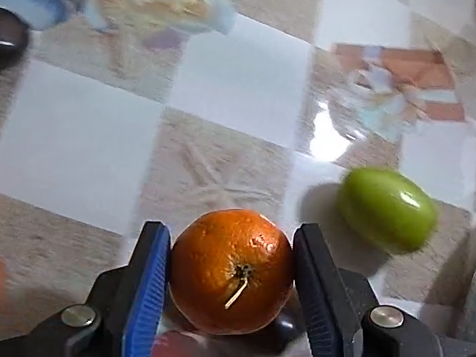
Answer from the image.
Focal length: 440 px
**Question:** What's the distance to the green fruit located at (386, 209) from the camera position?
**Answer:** 188 mm or so.

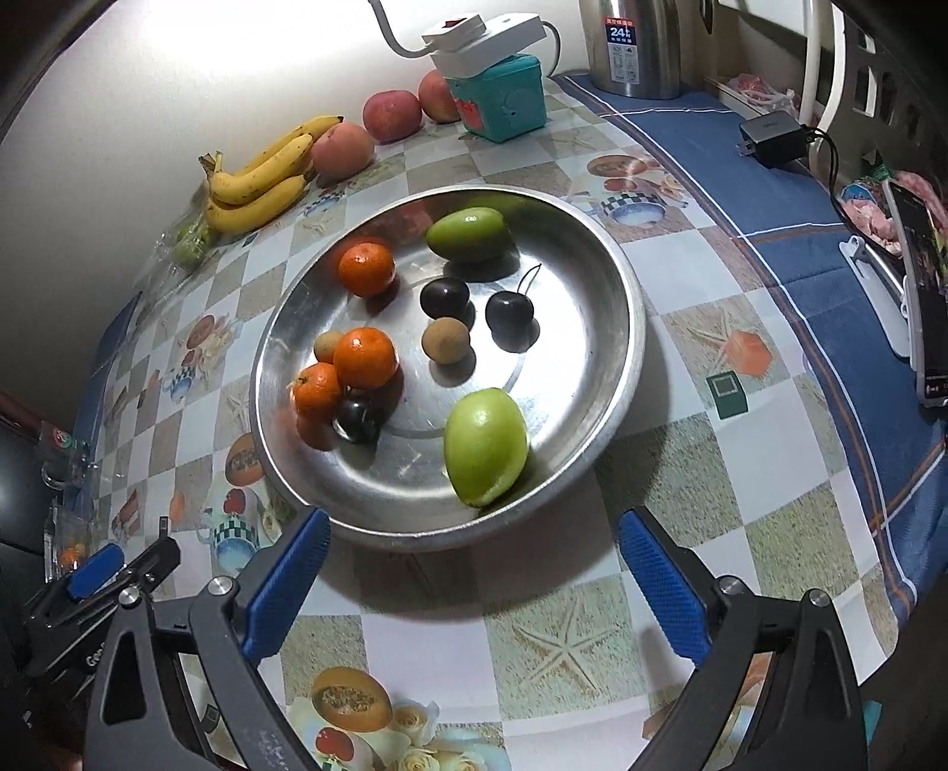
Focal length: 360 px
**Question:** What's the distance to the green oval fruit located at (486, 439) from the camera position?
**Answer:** 150 mm or so.

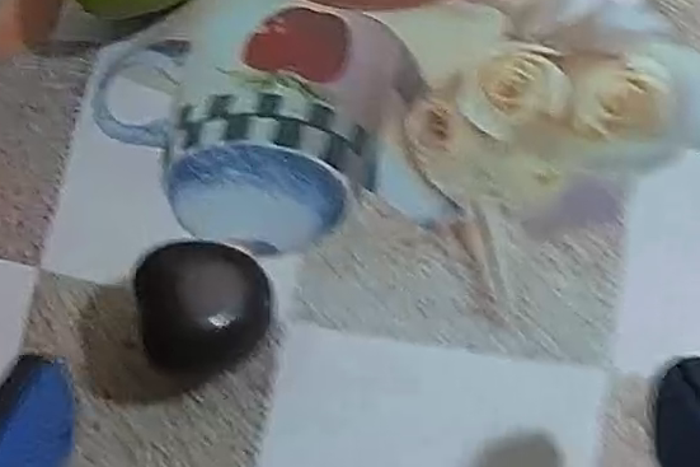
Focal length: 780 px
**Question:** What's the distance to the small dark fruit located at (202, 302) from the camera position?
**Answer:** 145 mm or so.

